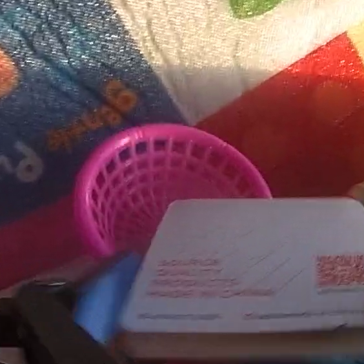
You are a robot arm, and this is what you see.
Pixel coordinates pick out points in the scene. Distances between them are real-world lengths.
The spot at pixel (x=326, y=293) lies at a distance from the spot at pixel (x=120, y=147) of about 12.2 cm.
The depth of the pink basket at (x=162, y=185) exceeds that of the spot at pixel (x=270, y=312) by 10.6 cm.
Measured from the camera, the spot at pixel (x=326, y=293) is 11.4 cm away.
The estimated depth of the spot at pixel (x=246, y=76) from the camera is 24.4 cm.
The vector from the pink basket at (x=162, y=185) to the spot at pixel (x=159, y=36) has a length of 8.1 cm.
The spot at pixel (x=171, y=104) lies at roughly 25.0 cm from the camera.
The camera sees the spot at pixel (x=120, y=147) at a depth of 21.1 cm.
